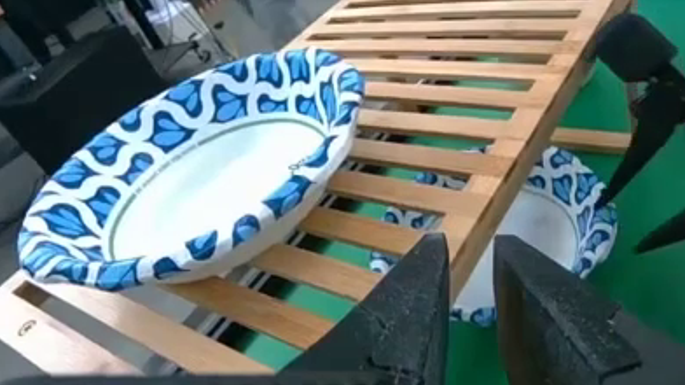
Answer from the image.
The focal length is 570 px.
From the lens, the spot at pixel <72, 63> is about 235 centimetres away.
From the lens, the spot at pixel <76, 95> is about 230 centimetres away.
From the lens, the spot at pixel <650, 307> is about 35 centimetres away.
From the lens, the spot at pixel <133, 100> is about 254 centimetres away.
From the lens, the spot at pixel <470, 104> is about 31 centimetres away.
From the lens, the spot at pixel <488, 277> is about 42 centimetres away.
